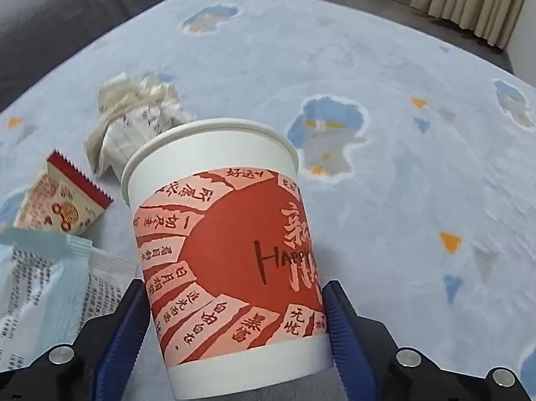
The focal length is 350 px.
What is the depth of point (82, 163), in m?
0.217
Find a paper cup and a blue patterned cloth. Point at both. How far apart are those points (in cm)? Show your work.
Paper cup: pixel (212, 195), depth ≈ 10.0 cm
Blue patterned cloth: pixel (473, 218), depth ≈ 18.4 cm
Difference in the image plane ≈ 16.2 cm
Depth difference = 18.4 - 10.0 = 8.4 cm
Straight-line distance = √(difference in the image plane² + depth difference²) = √(16.2² + 8.4²) = 18.2 cm
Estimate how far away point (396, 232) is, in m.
0.181
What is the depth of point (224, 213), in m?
0.098
